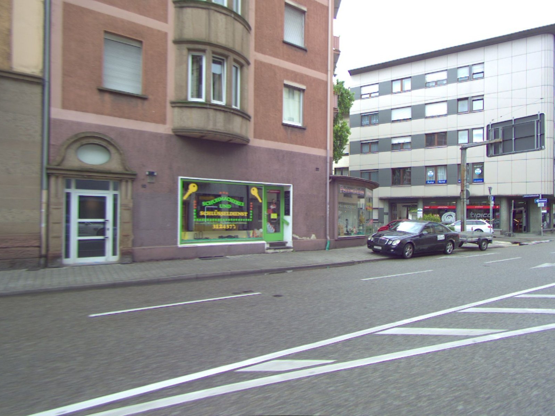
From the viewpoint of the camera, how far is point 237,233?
43.7ft

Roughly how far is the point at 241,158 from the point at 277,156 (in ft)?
5.31

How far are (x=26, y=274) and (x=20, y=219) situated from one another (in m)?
1.76

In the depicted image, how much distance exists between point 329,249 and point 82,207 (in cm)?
913

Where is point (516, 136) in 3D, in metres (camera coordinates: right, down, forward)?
(12.67, -3.62, 17.73)

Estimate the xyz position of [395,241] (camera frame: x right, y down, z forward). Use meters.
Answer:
(4.66, 1.26, 13.36)

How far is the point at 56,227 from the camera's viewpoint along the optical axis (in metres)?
9.67

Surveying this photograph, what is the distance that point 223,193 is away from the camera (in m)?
15.0

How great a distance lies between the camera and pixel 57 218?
31.7ft

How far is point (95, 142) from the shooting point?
408 inches

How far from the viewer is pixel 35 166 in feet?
31.1

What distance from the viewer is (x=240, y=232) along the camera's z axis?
43.8ft

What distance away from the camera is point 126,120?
420 inches

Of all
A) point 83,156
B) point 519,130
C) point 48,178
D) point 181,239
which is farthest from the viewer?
point 519,130

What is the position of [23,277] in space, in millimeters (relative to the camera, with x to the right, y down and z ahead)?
(-5939, 1567, 8167)

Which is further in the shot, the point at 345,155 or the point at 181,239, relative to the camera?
the point at 345,155

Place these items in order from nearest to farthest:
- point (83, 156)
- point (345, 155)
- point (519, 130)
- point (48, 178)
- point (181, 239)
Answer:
point (48, 178) → point (83, 156) → point (181, 239) → point (519, 130) → point (345, 155)

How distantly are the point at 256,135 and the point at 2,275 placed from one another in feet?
28.1

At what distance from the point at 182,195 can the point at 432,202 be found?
99.2 feet

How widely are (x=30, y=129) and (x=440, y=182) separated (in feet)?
112

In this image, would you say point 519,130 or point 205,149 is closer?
point 205,149

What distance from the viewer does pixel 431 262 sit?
36.8ft

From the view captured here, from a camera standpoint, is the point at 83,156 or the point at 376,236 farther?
the point at 376,236
